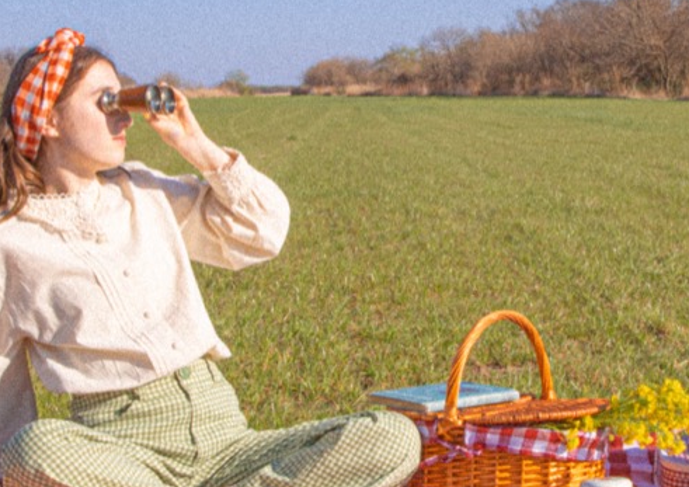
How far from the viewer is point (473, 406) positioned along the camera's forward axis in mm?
3806

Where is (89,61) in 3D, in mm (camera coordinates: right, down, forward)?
(-781, -559, 3498)

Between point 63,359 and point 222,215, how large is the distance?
26.5 inches

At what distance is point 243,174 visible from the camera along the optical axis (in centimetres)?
369

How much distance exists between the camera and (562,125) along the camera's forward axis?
28.0m

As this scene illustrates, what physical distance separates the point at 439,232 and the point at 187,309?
676 cm

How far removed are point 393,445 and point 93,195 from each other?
47.2 inches

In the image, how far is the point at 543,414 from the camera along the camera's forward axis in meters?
3.44

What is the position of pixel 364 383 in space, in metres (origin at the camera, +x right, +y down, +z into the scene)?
(0.09, 0.65, 5.42)

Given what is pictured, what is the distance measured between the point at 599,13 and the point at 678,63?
13.5 metres

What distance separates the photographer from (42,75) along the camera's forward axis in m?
3.42

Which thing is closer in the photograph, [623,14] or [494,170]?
[494,170]

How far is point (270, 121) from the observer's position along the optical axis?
3515cm

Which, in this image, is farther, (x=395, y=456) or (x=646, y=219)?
(x=646, y=219)

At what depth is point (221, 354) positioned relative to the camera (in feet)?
12.5

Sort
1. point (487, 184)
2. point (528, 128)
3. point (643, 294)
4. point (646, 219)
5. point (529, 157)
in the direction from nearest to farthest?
point (643, 294) → point (646, 219) → point (487, 184) → point (529, 157) → point (528, 128)

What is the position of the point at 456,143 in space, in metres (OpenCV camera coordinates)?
(2.17, -1.93, 22.14)

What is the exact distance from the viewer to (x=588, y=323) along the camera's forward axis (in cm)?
649

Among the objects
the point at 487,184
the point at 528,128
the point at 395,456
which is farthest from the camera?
the point at 528,128

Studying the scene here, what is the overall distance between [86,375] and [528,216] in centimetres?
805

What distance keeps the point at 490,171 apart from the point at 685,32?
1718 inches

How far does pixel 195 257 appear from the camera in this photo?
388 cm
